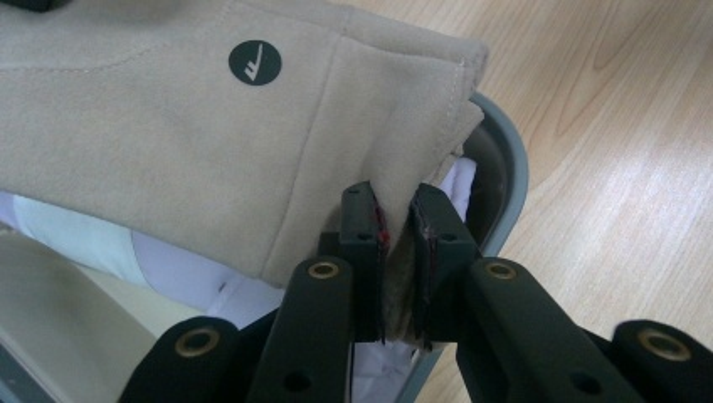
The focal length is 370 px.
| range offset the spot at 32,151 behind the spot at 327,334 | 0.058 m. |
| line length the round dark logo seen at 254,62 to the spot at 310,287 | 0.105 m. |
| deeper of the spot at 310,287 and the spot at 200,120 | The spot at 200,120. |
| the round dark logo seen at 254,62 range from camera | 0.139 m. |
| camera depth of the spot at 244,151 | 0.114 m. |
